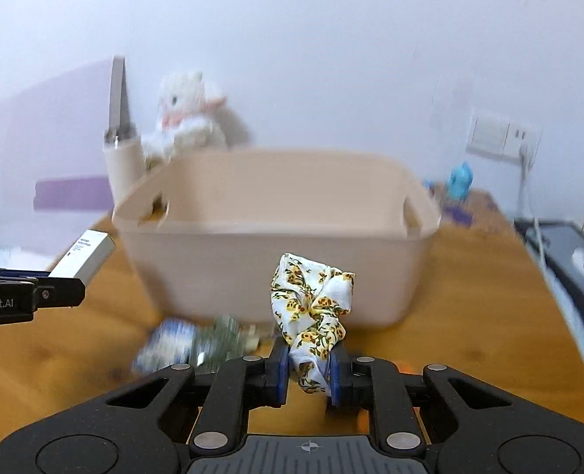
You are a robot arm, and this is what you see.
Input: Less than 33 centimeters from the camera: is that where the floral scrunchie @ (311, 309) is? (Y/N)
Output: Y.
Input: Which one is more distant from the lens: point (497, 237) or point (84, 37)?
Output: Of the two, point (497, 237) and point (84, 37), the farther is point (84, 37).
Input: Which one's further back, point (353, 81) or point (131, 374)?
Output: Ranking point (353, 81) and point (131, 374) by depth, the farther comes out as point (353, 81).
Input: Depth estimate for point (176, 2), please. (Unit: cm)
Output: In this image, the depth of point (176, 2) is roughly 55.4 centimeters.
Input: Please report the distance between the lens and point (265, 5). (Unit: cm)
Output: The depth of point (265, 5) is 54.1 centimeters.
Input: Report the depth value at point (366, 297). (Unit: cm)
Output: Point (366, 297) has a depth from the camera of 27.6 centimeters.
